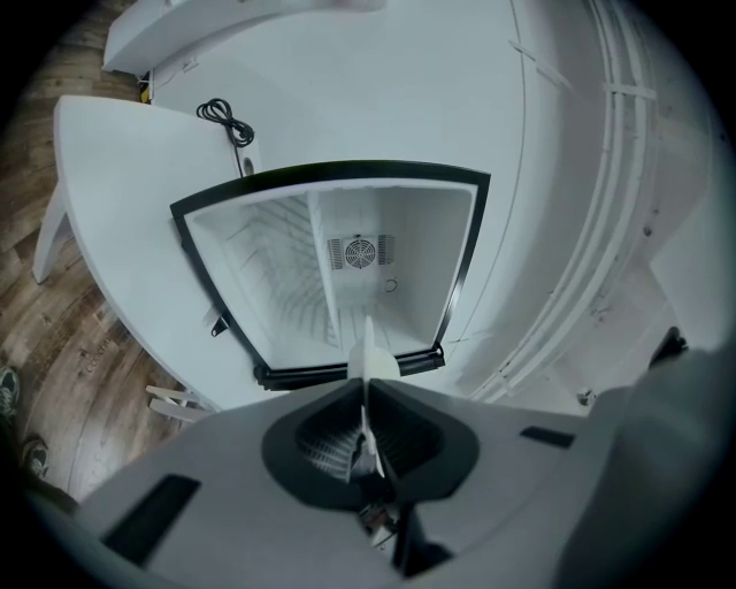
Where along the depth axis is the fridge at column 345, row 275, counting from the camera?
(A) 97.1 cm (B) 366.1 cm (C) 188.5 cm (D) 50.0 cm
D
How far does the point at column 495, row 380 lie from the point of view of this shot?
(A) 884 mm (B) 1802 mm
B
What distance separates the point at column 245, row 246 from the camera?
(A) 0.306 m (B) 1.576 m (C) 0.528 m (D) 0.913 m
A
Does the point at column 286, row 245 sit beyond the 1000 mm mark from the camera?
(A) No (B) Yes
A
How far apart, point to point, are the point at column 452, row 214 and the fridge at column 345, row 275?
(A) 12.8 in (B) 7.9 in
A
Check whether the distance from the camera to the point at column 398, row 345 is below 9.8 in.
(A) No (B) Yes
A
